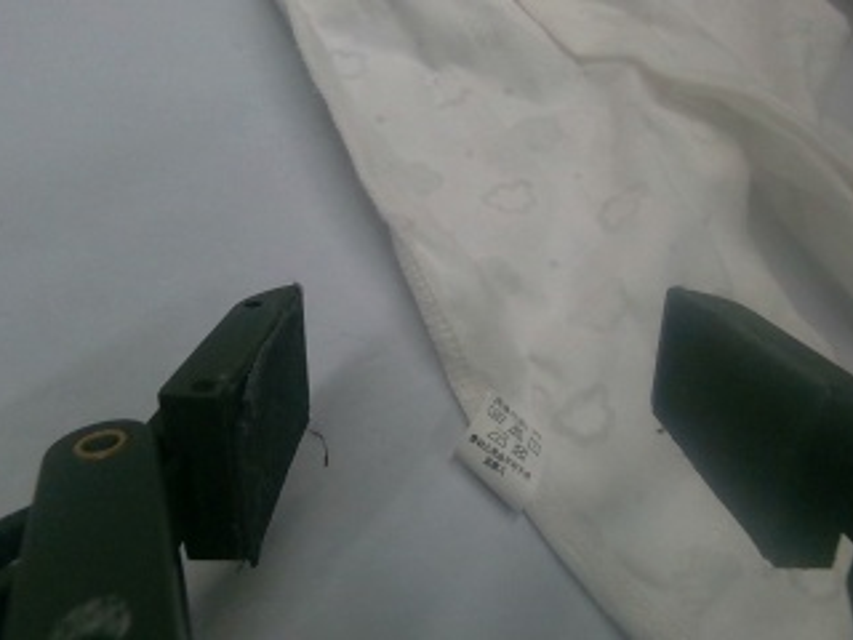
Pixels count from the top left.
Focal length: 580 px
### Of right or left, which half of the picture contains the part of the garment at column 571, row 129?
right

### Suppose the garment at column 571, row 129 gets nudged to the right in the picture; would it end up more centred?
no

